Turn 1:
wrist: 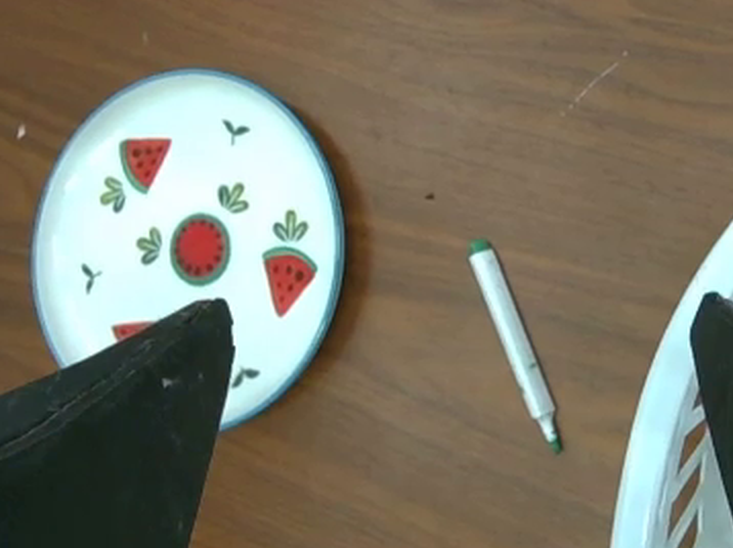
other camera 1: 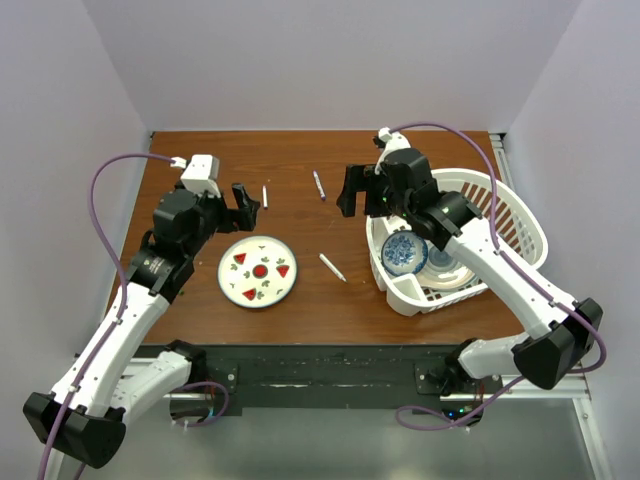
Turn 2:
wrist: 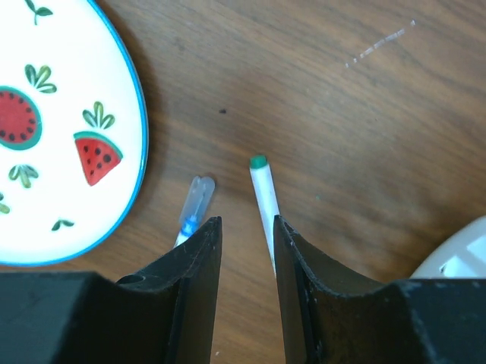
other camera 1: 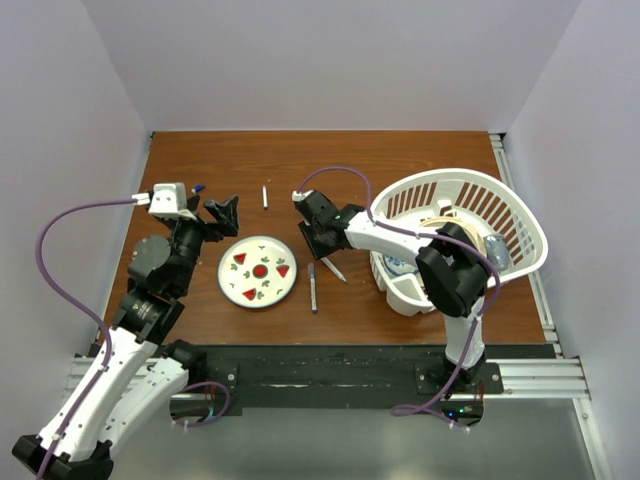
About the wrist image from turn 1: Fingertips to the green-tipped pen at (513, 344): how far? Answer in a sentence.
The gap between the jaw tips and the green-tipped pen at (513, 344) is about 25.7 cm.
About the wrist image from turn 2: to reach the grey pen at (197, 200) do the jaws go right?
Nope
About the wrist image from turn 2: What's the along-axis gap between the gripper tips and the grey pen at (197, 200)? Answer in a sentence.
The gripper's remaining advance to be level with the grey pen at (197, 200) is 4.6 cm.
